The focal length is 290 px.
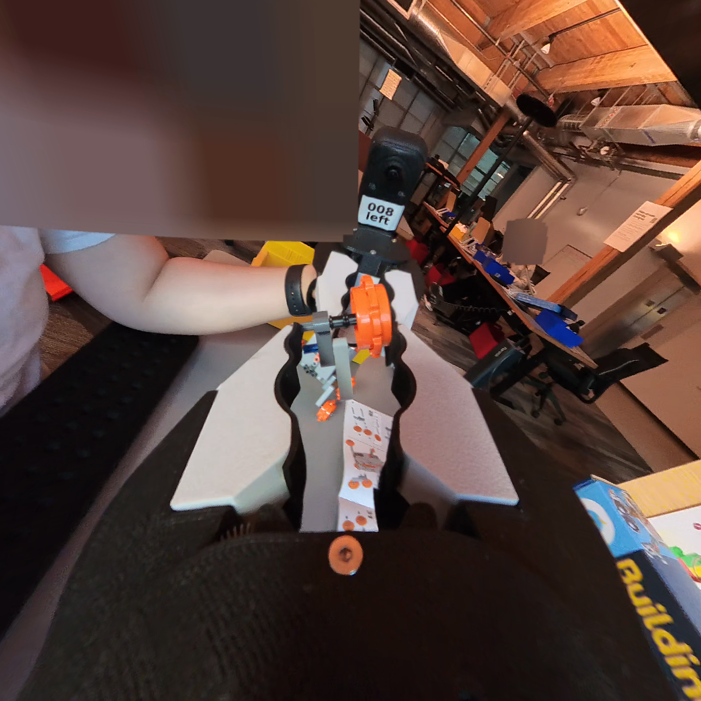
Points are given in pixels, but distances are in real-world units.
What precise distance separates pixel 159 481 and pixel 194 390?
1.195ft

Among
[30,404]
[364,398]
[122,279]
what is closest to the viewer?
[30,404]

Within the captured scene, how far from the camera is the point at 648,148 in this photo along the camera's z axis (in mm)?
4850

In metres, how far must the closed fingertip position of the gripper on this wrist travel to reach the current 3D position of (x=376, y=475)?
0.338

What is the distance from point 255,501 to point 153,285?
363mm

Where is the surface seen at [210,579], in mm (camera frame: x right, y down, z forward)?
(-23, 37, 47)

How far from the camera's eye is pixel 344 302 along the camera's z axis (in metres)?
0.209

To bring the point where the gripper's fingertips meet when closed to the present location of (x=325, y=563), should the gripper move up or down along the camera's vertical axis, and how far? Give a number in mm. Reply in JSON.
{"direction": "down", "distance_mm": 49}

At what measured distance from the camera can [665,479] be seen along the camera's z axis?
1.124 feet

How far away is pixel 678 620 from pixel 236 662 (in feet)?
1.132

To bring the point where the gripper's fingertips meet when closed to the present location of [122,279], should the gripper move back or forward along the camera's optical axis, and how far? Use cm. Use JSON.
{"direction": "forward", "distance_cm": 16.7}

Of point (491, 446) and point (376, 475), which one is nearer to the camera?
point (491, 446)

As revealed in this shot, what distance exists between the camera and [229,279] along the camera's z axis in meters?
0.345

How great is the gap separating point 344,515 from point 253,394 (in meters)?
0.338

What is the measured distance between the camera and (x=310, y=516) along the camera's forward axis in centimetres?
35.2

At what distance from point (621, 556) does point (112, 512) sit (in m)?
0.373

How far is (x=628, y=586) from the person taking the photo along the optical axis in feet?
0.796

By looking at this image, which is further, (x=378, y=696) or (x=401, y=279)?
(x=401, y=279)

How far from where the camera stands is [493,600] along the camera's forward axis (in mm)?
45

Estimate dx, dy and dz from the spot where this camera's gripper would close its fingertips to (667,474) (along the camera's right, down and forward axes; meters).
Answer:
(0.372, 0.158, 0.190)

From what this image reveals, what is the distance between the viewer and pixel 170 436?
0.077 metres

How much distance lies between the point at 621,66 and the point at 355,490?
20.001 ft

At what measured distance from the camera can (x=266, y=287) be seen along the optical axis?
0.344 m

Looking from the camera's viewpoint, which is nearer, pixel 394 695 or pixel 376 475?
pixel 394 695

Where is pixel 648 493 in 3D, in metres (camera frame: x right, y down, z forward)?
(0.350, 0.168, 0.346)

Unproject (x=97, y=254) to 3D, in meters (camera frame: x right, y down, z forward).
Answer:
(-0.257, -0.098, 0.299)

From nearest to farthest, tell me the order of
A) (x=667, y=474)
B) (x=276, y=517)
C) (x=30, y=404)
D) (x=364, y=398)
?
1. (x=276, y=517)
2. (x=30, y=404)
3. (x=667, y=474)
4. (x=364, y=398)
